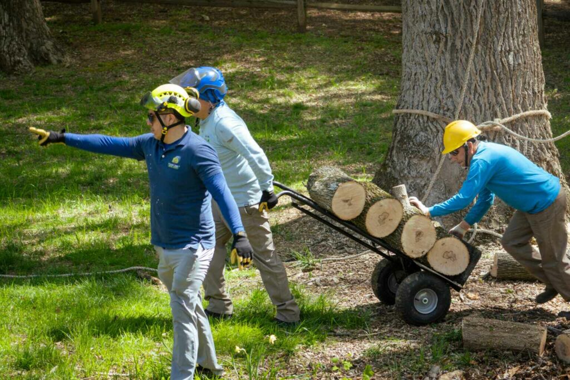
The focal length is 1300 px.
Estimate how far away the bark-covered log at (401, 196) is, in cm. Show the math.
Opposite edges: (397, 185), (404, 208)
Real span ≈ 18.7 cm
Apparent span = √((404 - 397)² + (208 - 185)²) = 24 px
Distance from the camera = focal length · real span / apparent span = 1300 · 18.7 / 24 = 1012.9 cm
